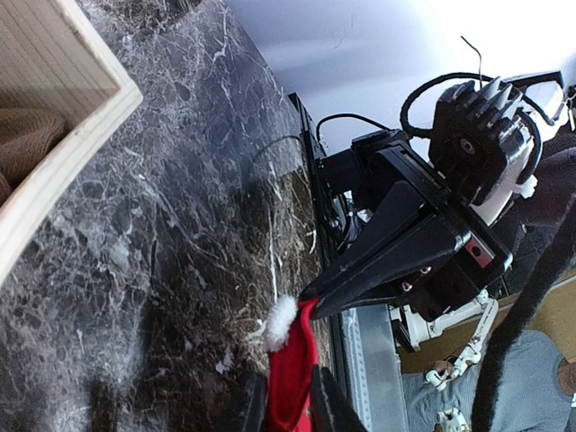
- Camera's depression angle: 20 deg
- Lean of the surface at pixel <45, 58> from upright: 0 deg
